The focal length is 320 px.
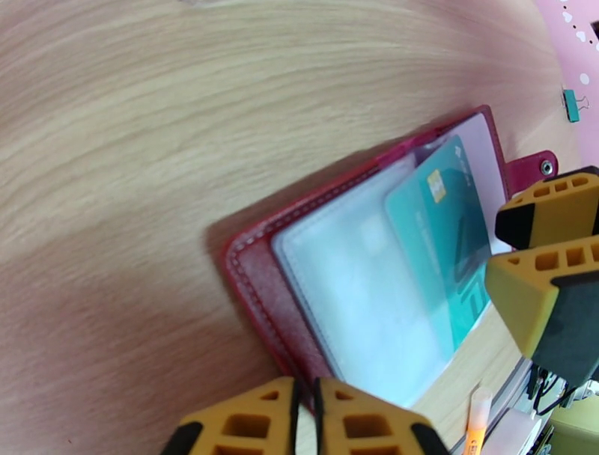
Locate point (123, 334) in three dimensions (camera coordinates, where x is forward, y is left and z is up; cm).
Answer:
(6.9, 4.7, -2.6)

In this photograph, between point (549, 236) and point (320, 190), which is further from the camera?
point (549, 236)

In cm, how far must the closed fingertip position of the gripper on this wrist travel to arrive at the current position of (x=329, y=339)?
1.8

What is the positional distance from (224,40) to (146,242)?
6.1cm

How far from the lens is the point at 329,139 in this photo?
96mm

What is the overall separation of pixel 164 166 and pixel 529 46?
367mm

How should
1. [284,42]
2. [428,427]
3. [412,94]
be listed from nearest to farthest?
[428,427] < [284,42] < [412,94]

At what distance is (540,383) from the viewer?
0.884ft

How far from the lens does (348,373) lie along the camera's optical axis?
0.094 meters

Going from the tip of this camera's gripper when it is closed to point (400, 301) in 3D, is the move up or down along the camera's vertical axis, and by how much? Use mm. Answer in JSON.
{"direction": "up", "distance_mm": 25}

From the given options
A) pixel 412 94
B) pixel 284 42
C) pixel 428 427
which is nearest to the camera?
pixel 428 427

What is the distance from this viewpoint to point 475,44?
14.5 cm

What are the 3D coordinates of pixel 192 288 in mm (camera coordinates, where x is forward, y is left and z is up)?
(79, 29, -14)

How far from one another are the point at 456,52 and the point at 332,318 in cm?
15.0

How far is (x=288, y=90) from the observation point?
0.088 meters

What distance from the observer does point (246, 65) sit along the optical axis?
3.16 inches

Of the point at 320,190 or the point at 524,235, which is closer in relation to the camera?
the point at 320,190

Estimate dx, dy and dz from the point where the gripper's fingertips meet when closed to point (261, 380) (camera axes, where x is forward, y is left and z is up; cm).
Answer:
(0.1, 1.5, 0.2)

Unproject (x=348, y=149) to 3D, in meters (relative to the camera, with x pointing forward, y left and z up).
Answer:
(0.100, -0.015, 0.027)

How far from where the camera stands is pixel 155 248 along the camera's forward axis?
0.240 feet

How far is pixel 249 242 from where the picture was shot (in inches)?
3.27

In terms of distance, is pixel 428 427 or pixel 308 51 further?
pixel 308 51

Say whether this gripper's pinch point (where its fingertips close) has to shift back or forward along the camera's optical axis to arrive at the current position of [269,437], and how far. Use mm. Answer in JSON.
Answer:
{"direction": "back", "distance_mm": 32}

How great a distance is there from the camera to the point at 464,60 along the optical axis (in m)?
0.137

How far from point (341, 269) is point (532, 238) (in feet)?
0.353

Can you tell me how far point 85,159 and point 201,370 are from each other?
0.214 ft
